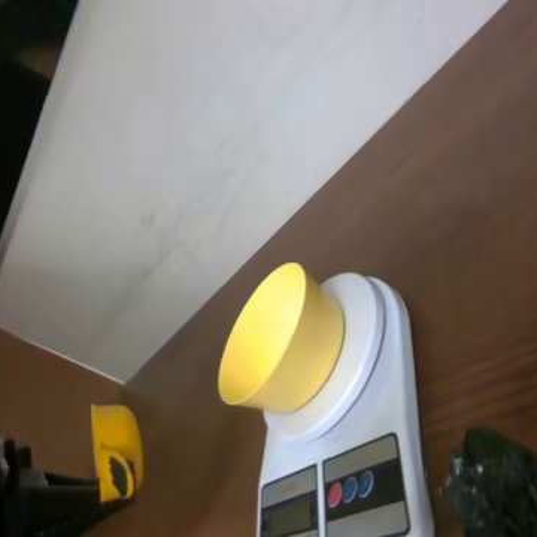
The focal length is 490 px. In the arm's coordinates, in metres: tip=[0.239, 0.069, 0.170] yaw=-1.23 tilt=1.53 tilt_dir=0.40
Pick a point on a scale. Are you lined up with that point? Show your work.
Scale: at (361, 449)
Spot straight below the gripper: right of the image
Error right in the image ≈ -0.095 m
Error up in the image ≈ 0.145 m
Image right, in the arm's axes = (cos(yaw), sin(yaw)) = (cos(-1.23), sin(-1.23)) = (0.334, -0.942)
Image up, in the arm's axes = (-sin(yaw), cos(yaw)) = (0.942, 0.334)
Move = error right × image right + error up × image up = -0.095 × (0.334, -0.942) + 0.145 × (0.942, 0.334) = (0.105, 0.138) m
New position = tip + move = (0.239, 0.069) + (0.105, 0.138) = (0.344, 0.207) m
Length of the move = √(0.105² + 0.138²) = 0.173 m
Lined up (within 0.02 m)? 0.173 ≥ 0.02, so no
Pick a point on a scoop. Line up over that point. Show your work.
Scoop: at (117, 454)
Spot straight below the gripper: right of the image
Error right in the image ≈ -0.193 m
Error up in the image ≈ 0.153 m
Image right, in the arm's axes = (cos(yaw), sin(yaw)) = (cos(-1.23), sin(-1.23)) = (0.334, -0.942)
Image up, in the arm's axes = (-sin(yaw), cos(yaw)) = (0.942, 0.334)
Move = error right × image right + error up × image up = -0.193 × (0.334, -0.942) + 0.153 × (0.942, 0.334) = (0.080, 0.233) m
New position = tip + move = (0.239, 0.069) + (0.080, 0.233) = (0.319, 0.302) m
Length of the move = √(0.080² + 0.233²) = 0.246 m
Already lined up (within 0.02 m)? 0.246 ≥ 0.02, so no
